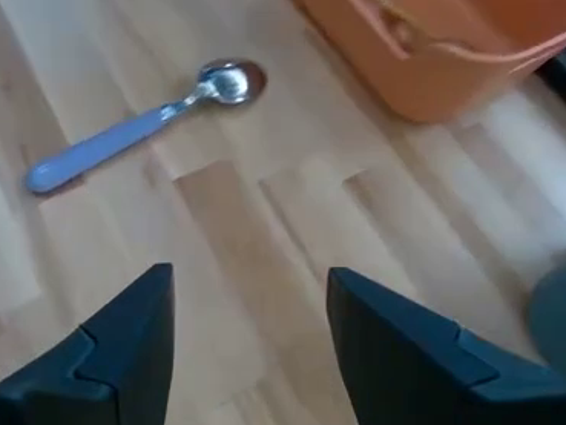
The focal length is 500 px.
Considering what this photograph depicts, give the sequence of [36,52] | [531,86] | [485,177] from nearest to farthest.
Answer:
[36,52] → [485,177] → [531,86]

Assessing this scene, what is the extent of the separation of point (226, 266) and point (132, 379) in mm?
203

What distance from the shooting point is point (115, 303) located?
7.9 centimetres

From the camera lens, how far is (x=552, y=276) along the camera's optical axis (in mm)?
281

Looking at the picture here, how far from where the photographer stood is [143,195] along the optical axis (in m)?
0.272

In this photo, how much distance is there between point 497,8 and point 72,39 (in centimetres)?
29.8

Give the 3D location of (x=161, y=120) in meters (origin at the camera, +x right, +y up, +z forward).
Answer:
(-0.073, 0.055, 0.289)

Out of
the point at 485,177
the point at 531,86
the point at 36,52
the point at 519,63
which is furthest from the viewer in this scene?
the point at 531,86

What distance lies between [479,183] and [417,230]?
58 mm

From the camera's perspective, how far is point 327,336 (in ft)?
0.864

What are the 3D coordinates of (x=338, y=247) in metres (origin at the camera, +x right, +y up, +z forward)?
(0.030, -0.020, 0.287)

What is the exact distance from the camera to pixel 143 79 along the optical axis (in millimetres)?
305

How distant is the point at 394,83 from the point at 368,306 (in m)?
0.249

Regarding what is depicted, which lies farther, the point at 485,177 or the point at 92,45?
the point at 485,177

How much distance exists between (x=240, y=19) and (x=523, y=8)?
0.194 meters

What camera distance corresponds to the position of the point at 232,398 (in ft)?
0.785

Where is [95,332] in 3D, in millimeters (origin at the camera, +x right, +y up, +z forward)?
(-27, -17, 68)

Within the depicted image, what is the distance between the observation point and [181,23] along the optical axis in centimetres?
33.2

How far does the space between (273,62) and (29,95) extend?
0.159 m

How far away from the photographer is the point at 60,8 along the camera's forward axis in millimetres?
315

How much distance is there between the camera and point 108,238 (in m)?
0.257

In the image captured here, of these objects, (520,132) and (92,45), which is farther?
(520,132)

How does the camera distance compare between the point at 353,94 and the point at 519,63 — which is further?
the point at 353,94
